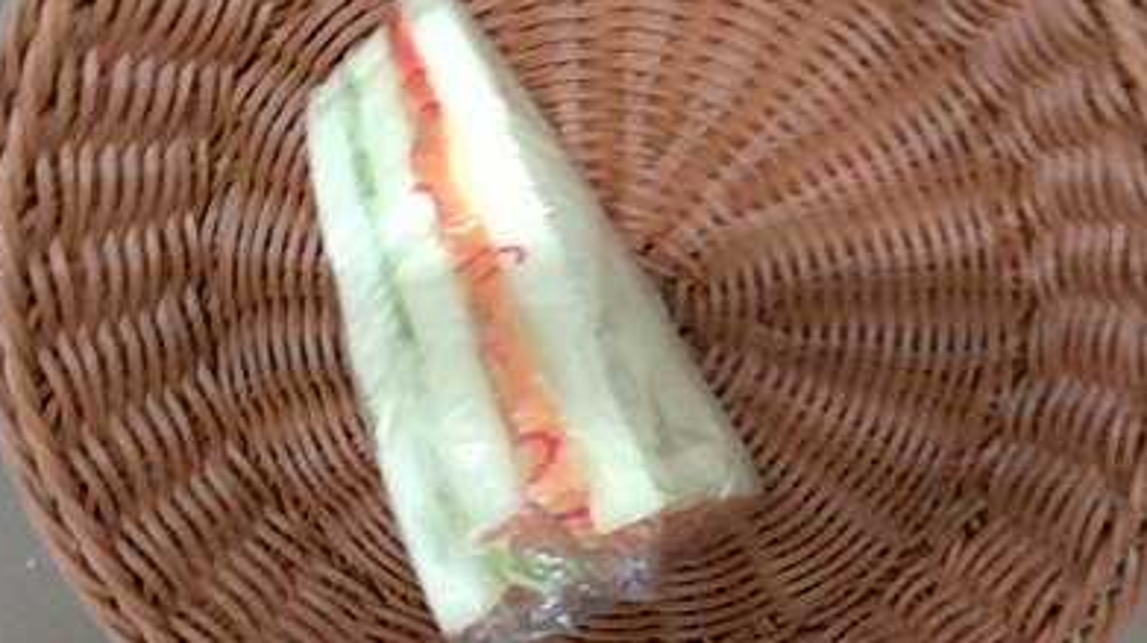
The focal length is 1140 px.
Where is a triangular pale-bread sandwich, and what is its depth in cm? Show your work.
Pixel: (508, 365)
Edges: (355, 389), (619, 241)
Size in the image = √((619 − 355)² + (389 − 241)²) = 303 px
Actual size ≈ 6.0 cm
Distance = focal length × actual size / size in the image = 1140 × 6.0 / 303 = 22.6 cm
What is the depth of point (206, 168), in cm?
29.5
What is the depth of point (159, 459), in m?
0.295
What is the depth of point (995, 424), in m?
0.309
